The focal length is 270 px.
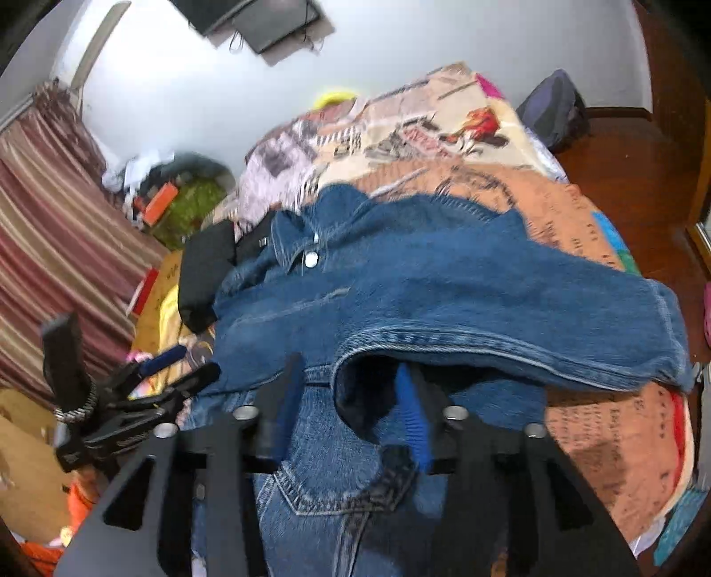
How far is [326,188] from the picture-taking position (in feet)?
1.16

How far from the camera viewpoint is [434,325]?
115mm

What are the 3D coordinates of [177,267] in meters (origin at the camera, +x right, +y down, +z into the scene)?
(-0.642, -0.102, 0.900)

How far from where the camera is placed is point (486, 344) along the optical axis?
106 mm

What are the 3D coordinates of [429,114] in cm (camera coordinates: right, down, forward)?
(19.8, -43.1, 53.4)

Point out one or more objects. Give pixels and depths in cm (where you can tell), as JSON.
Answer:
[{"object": "jacket", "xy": [444, 284], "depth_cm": 13.9}, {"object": "striped curtain", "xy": [53, 249]}]

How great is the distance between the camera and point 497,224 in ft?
0.66

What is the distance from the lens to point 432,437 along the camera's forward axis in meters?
0.07

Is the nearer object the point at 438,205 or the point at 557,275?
the point at 557,275

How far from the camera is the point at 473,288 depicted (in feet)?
0.46

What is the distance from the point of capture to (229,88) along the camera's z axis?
1128mm

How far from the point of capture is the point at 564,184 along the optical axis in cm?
23.3

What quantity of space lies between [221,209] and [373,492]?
4.201 feet

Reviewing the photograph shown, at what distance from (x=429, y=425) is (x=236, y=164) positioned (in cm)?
191.3

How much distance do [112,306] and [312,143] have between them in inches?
62.92

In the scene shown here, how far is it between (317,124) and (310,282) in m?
0.60

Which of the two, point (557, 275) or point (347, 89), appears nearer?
point (557, 275)
